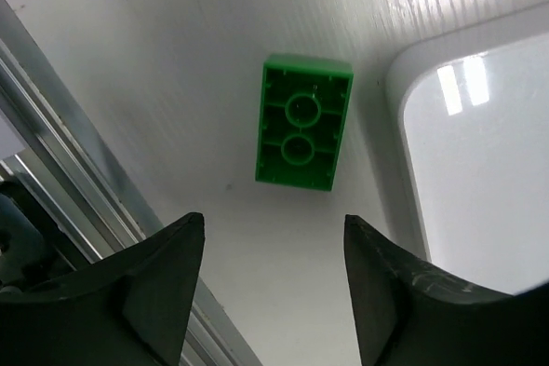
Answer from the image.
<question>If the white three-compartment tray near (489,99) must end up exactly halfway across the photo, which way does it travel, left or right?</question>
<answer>Left</answer>
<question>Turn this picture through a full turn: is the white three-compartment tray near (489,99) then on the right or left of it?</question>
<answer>Right</answer>
